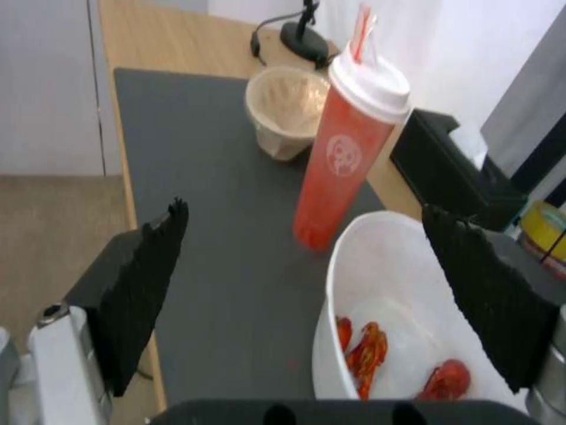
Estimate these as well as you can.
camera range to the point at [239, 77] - 61.1 cm
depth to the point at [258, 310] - 32.7 cm
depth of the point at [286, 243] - 39.6 cm
